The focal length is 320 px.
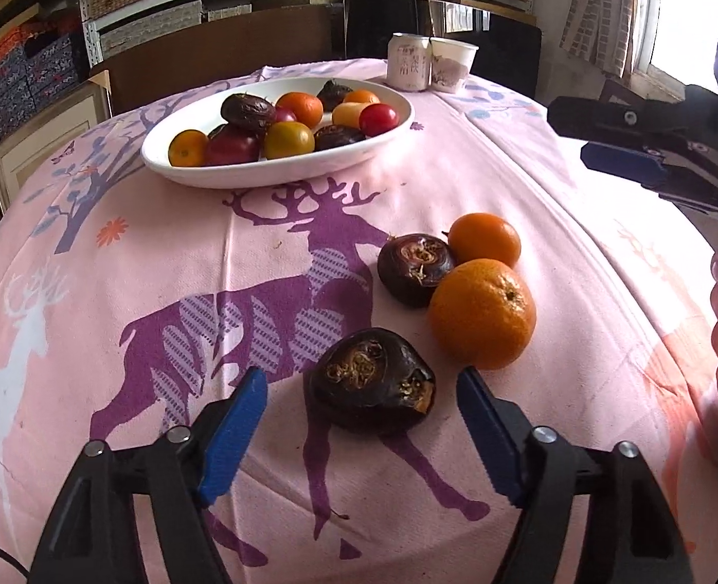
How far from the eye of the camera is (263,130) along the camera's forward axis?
194 millimetres

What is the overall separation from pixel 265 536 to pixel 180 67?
4.071ft

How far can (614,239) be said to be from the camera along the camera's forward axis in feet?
0.641

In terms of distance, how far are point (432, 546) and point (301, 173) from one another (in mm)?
211

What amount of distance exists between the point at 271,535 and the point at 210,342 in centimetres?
9.2

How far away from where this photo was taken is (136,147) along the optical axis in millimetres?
289

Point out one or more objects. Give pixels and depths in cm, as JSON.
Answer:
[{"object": "white oval bowl", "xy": [283, 173], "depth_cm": 18.7}, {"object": "dark brown fruit", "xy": [371, 379], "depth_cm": 11.0}, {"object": "small orange", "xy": [485, 237], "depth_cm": 14.9}]

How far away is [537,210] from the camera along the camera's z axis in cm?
21.2

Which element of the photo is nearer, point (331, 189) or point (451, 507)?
point (451, 507)

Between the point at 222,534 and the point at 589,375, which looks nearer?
the point at 222,534

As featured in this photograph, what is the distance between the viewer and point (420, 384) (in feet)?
0.359

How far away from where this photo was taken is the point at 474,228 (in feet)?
0.500

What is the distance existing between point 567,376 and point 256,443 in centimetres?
14.5

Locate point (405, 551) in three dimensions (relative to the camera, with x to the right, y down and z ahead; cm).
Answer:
(1.7, 9.3, 8.4)

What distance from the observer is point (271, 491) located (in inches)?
3.92

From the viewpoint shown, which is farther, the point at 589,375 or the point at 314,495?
the point at 589,375

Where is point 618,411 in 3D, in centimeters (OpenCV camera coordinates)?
(13.0, 6.0, 11.0)

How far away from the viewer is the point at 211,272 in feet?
0.547
